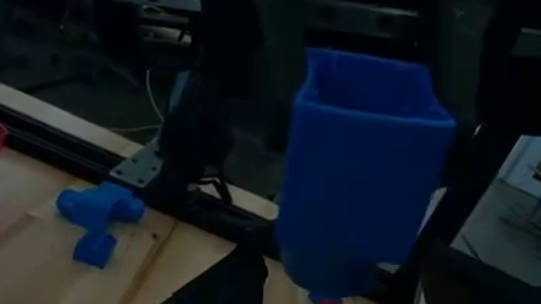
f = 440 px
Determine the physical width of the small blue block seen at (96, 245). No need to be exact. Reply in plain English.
For the small blue block seen at (96, 245), the width is 0.03 metres.
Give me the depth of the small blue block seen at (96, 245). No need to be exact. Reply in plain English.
Measured from the camera, the small blue block seen at (96, 245) is 0.45 metres away.
